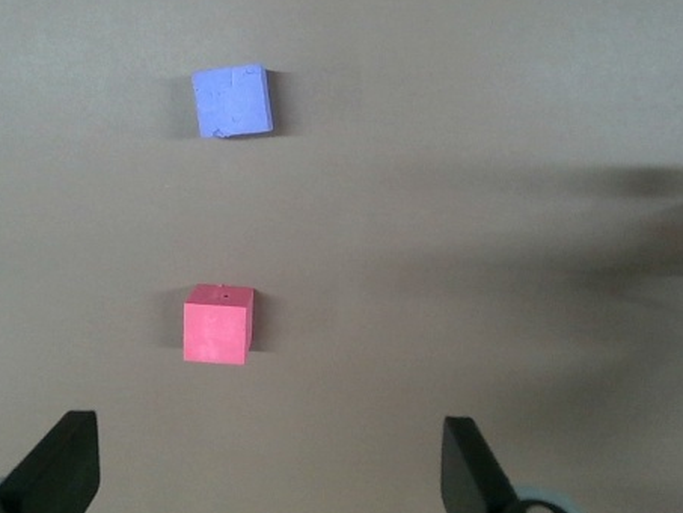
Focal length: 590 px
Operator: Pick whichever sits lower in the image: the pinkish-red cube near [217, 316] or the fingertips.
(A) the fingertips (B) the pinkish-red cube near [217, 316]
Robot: (A)
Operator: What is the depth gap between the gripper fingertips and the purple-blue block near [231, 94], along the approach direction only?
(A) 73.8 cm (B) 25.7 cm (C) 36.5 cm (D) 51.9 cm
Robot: (C)
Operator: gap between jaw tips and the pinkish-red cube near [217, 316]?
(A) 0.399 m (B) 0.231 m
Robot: (A)
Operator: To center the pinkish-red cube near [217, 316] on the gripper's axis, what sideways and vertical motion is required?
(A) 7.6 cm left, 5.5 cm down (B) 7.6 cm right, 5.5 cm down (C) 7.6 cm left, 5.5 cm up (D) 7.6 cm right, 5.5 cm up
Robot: (A)
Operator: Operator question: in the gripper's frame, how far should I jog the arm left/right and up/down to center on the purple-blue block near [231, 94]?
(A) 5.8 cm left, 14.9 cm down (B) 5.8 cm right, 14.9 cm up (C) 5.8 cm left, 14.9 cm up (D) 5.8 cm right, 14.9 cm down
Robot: (C)
